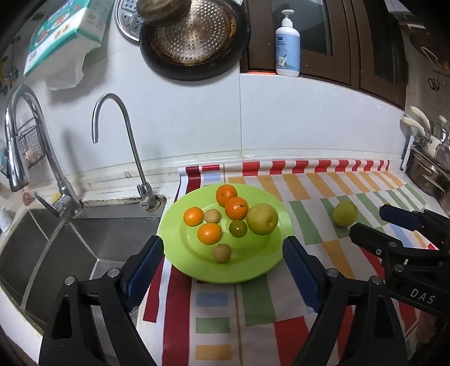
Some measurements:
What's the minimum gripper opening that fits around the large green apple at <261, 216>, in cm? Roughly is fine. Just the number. 5
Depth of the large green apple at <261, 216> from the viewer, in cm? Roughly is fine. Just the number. 25
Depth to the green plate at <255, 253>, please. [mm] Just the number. 241
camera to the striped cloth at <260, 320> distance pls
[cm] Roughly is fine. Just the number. 16
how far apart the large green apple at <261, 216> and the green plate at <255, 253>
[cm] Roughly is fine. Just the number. 6
